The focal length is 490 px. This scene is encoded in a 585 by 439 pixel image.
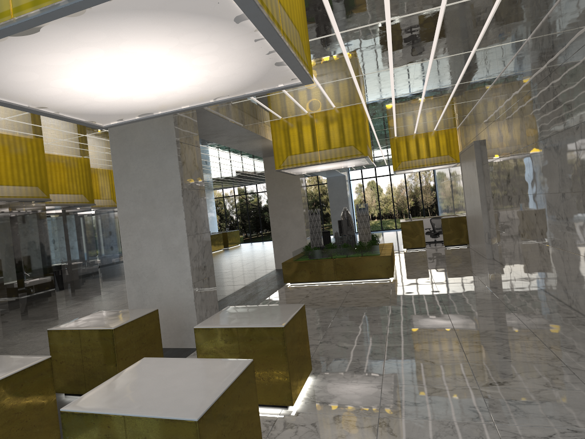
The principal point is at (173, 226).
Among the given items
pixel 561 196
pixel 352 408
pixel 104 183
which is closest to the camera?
pixel 352 408

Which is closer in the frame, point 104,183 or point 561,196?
point 561,196

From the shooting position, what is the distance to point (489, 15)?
30.8 ft

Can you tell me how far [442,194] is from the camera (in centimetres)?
3738

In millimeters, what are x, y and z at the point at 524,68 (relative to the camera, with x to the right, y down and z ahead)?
(8341, -3770, 11596)

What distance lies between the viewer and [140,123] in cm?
1054

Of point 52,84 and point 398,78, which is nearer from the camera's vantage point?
point 52,84

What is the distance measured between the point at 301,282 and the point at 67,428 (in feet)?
48.2

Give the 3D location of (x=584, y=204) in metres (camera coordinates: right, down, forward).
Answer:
(7.38, -0.41, 8.76)

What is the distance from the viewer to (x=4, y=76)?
4.50 meters

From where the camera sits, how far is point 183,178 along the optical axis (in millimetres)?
10344

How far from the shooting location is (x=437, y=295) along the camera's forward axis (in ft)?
42.2

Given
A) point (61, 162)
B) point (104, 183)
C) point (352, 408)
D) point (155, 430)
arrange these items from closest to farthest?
point (155, 430), point (352, 408), point (61, 162), point (104, 183)

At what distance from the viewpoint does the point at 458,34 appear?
1010 cm

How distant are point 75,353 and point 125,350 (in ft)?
2.70

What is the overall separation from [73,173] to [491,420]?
16.8 meters

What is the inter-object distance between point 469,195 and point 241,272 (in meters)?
10.6

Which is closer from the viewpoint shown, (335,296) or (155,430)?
(155,430)

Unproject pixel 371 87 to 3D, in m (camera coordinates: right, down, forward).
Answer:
(5.61, -3.97, 13.85)

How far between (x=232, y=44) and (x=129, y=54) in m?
0.92

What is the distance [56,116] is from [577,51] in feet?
28.8

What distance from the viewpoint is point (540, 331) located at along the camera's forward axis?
28.7 feet

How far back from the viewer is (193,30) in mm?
3928
